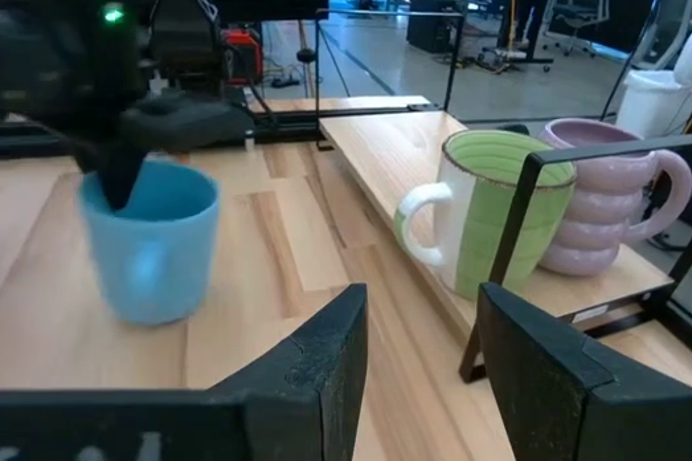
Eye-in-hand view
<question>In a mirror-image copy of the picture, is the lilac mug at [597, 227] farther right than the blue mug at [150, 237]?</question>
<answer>No.</answer>
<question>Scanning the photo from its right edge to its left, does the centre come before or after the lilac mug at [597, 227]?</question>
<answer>After.</answer>
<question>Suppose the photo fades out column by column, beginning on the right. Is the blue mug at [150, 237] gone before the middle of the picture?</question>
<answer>No.</answer>
